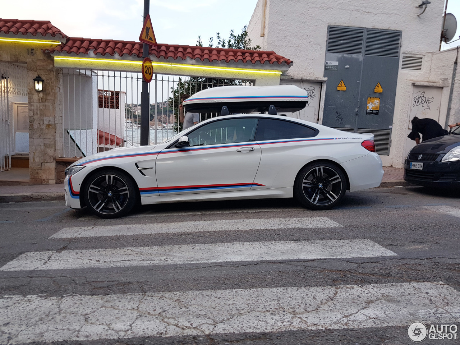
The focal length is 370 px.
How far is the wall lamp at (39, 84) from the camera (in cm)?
932.0
